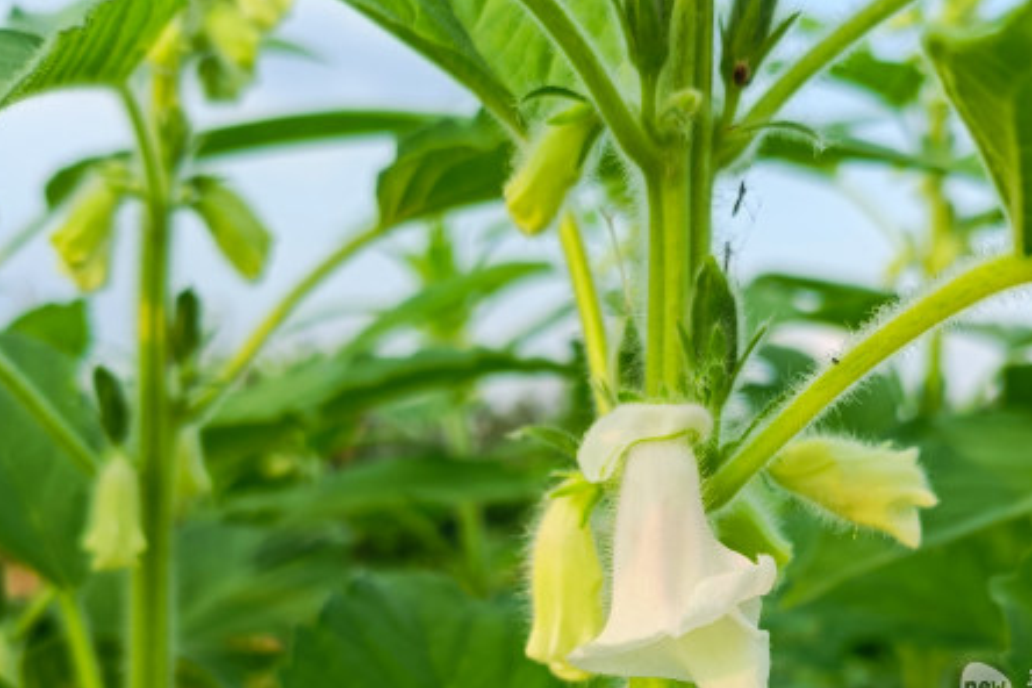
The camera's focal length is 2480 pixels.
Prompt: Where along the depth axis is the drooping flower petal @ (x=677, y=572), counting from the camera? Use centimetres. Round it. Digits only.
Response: 22

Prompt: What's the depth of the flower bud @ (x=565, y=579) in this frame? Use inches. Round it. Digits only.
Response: 9

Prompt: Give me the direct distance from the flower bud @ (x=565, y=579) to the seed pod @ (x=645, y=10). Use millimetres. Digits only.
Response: 52

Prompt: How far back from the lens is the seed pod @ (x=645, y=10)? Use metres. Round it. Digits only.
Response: 0.22

